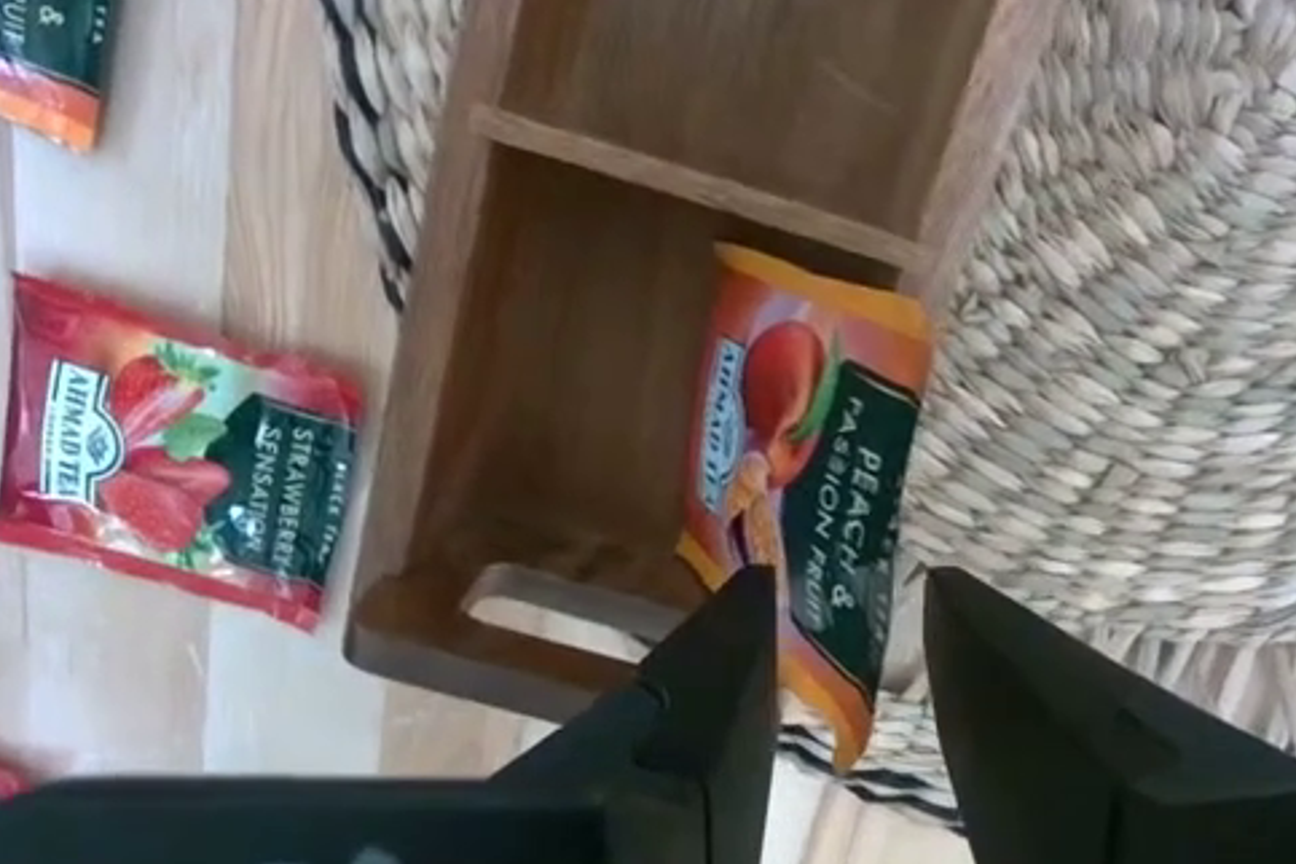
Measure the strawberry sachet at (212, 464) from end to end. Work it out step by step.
True span ≈ 7.5 cm
Edges: (8, 406), (343, 502)
Span in pixels = √((343 - 8)² + (502 - 406)²) = 348 px
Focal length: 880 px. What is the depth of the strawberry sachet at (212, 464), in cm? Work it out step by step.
Depth = focal length × true span / span in pixels = 880 × 7.5 / 348 = 19.0 cm
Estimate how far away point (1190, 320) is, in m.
0.180
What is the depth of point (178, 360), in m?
0.186
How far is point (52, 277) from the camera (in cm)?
18.4
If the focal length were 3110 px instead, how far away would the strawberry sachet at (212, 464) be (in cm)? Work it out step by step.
Depth = focal length × true span / span in pixels = 3110 × 7.5 / 348 = 67.0 cm
